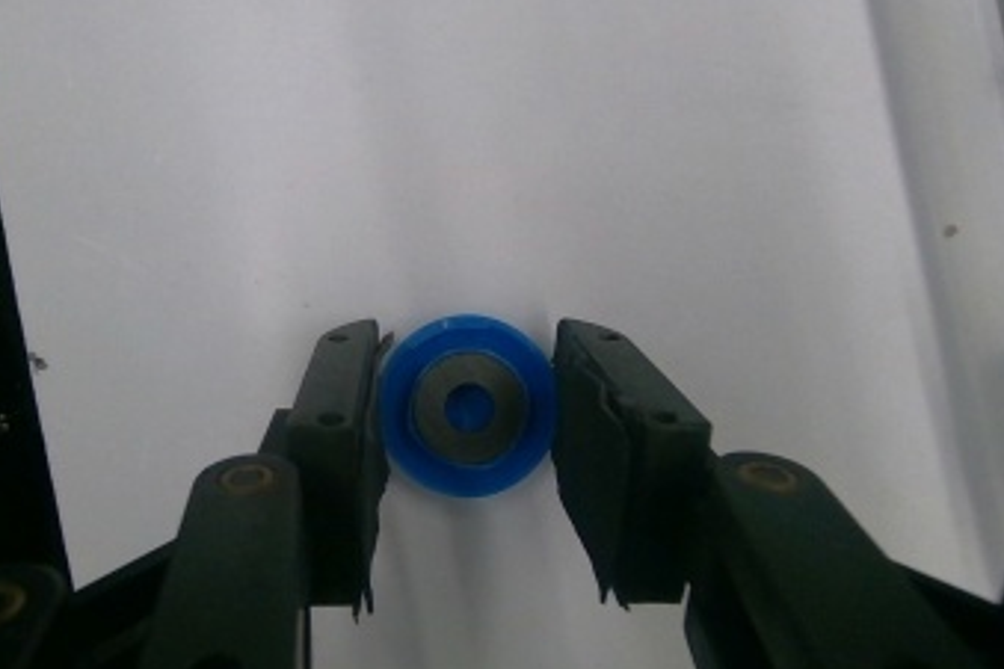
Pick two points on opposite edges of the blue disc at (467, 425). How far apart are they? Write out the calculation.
Actual size: about 2.7 cm
Endpoints: (467, 315), (467, 495)
Size in pixels = 495 - 315 = 180 px
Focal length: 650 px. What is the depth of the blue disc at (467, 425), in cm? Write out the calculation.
Depth = focal length * actual size / size in pixels = 650 * 2.7 / 180 = 9.8 cm
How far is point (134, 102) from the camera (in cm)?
11.1
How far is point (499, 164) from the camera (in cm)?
11.1
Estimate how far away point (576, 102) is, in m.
0.11
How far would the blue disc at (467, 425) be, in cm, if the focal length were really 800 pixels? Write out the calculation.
Depth = focal length * actual size / size in pixels = 800 * 2.7 / 180 = 12.0 cm
